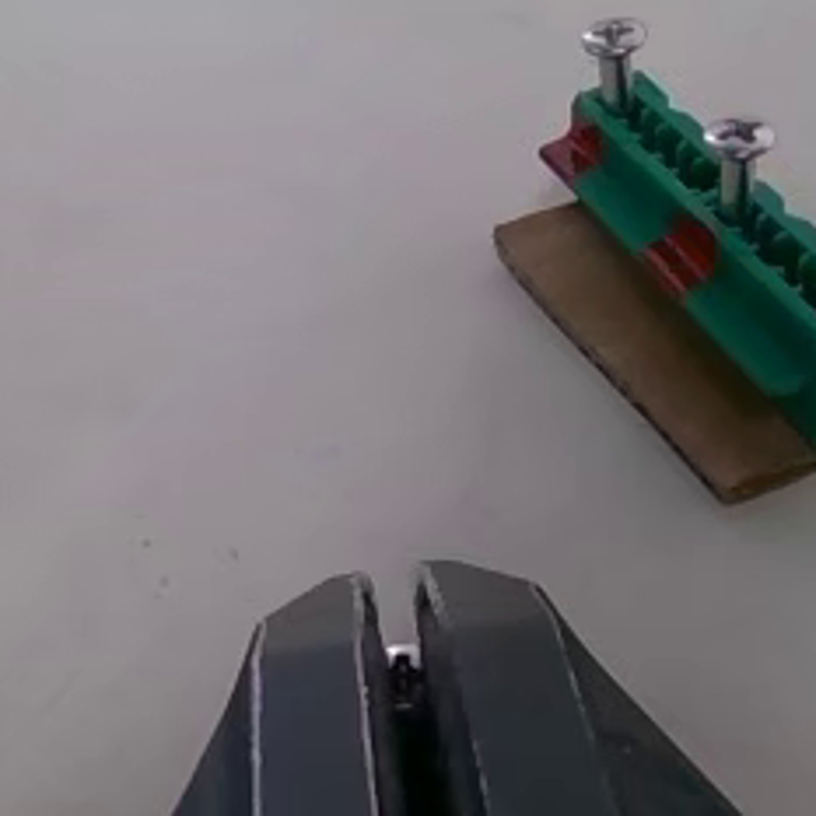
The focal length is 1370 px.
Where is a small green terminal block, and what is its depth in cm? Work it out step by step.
Position in the image: (810, 330)
Opposite edges: (687, 310), (786, 211)
Size in pixels = sqrt((786 - 687)^2 + (310 - 211)^2) = 140 px
Real size: about 1.2 cm
Distance = focal length * real size / size in pixels = 1370 * 1.2 / 140 = 11.7 cm
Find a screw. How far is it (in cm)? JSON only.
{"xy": [611, 36], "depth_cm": 13.5}
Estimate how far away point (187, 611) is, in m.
0.123
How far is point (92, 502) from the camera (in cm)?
13.1
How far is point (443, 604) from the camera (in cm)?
8.8
